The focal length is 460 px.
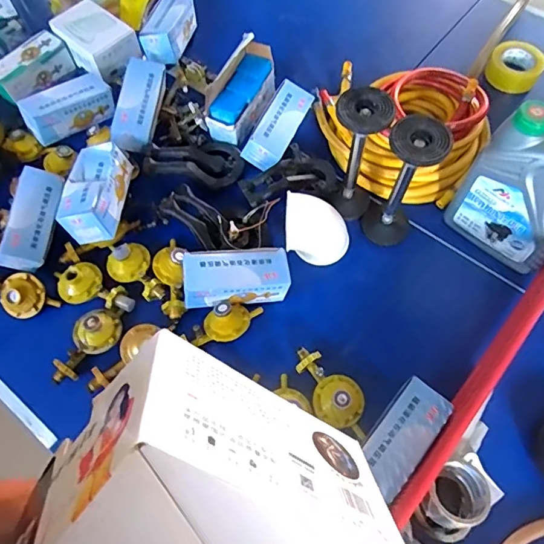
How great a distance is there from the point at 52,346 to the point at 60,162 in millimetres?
415

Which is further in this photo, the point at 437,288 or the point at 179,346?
the point at 437,288

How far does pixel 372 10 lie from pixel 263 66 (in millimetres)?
452

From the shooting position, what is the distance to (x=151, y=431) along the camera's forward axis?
20.7 cm

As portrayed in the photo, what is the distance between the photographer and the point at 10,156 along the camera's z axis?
3.294 ft

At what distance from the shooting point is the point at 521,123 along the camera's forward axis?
71.3cm

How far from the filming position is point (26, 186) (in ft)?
3.01

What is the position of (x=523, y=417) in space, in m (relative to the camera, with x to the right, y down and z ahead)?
(0.419, 0.242, 0.770)

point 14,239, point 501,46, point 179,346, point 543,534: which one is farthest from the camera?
point 501,46

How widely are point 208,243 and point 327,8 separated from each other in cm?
85.0

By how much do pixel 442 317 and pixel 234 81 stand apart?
2.213ft

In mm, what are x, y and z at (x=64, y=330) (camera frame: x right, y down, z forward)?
(-381, 108, 851)

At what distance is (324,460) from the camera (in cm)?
29.3

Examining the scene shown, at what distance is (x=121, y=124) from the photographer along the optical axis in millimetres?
972

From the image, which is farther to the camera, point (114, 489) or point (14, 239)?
point (14, 239)

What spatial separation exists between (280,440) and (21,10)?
54.94 inches

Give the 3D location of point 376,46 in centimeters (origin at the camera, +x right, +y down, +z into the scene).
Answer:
(27.4, -59.1, 121.1)

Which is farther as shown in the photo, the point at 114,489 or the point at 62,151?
the point at 62,151

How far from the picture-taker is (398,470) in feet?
2.28

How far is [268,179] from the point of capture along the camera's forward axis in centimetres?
96.1

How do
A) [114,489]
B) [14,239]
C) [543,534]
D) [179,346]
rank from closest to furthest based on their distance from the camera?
[114,489], [179,346], [543,534], [14,239]

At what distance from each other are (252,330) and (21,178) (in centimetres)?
55.5

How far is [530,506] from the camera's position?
2.346 feet
